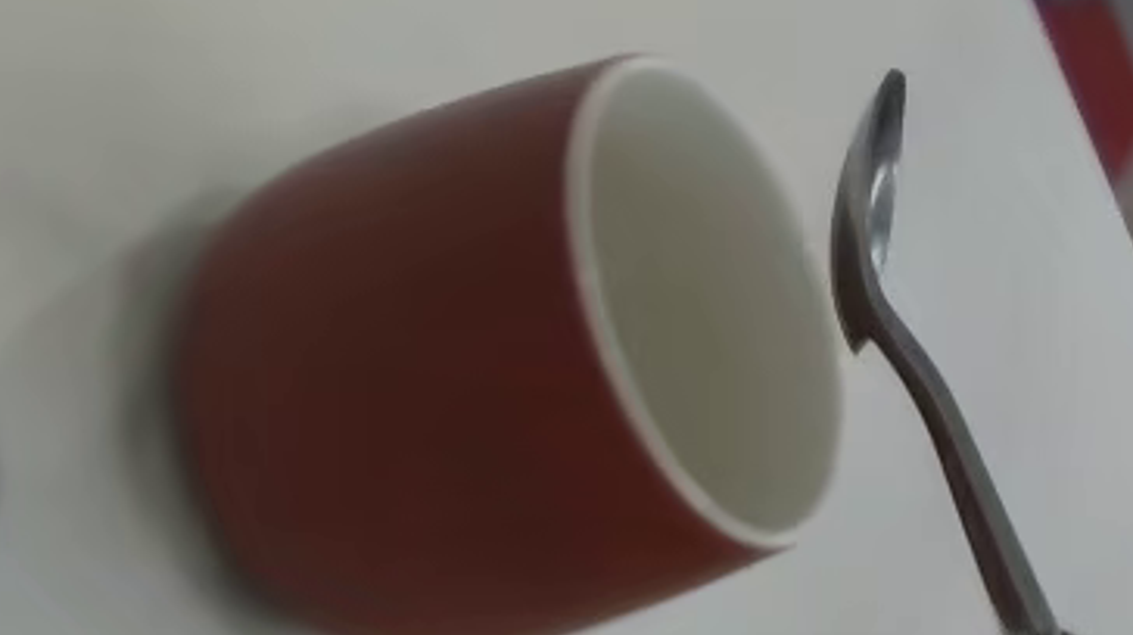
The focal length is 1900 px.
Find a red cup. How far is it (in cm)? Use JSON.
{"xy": [512, 347], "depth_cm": 26.9}
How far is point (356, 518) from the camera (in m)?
0.295
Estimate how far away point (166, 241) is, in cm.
33.5
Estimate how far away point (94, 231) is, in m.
0.322
